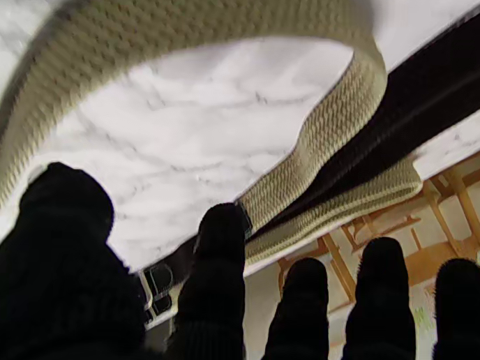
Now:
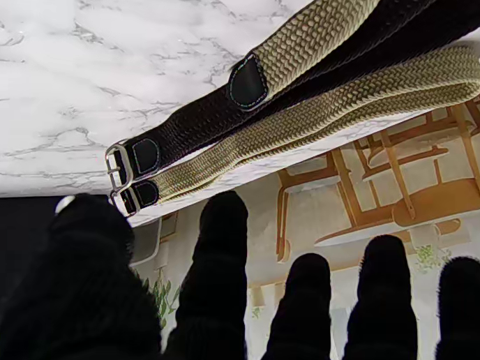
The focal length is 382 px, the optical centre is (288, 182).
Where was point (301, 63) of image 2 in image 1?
[273, 207]
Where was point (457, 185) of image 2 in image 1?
[435, 249]
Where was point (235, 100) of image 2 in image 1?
hidden
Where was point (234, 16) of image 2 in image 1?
[220, 184]
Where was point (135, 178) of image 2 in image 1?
[153, 296]
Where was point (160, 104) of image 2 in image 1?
[171, 240]
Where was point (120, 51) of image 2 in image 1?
[142, 219]
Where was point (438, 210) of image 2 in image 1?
[423, 274]
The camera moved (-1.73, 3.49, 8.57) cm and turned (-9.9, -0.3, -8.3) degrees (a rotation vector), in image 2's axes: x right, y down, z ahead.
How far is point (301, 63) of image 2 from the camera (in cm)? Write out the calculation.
Same point in image 1: (273, 207)
Lens distortion: small
Without the rotation = (273, 207) rotated by (9.9, 0.3, 8.3) degrees = (276, 139)
Parallax in y = 139 - 63 = 76 px
Pixels from centre = 139 - 182 = -43 px
Depth = (focal length · move down - pixels from centre · move ahead) / parallax = (382 · 3.49 - (-43) · 8.57) / 76 = (1333.18 - (-368.51)) / 76 = 1701.69 / 76 = 22.4 cm
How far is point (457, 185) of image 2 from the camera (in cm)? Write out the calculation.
Same point in image 1: (435, 249)
Lens distortion: small
Without the rotation = (435, 249) rotated by (9.9, 0.3, 8.3) degrees = (428, 203)
Parallax in x = 428 - 457 = -29 px
Pixels from centre = 428 - 288 = 140 px
Depth = (focal length · move right - pixels from centre · move ahead) / parallax = (382 · (-1.73) - 140 · 8.57) / (-29) = (-660.86 - 1199.8) / (-29) = -1860.66 / (-29) = 64.2 cm
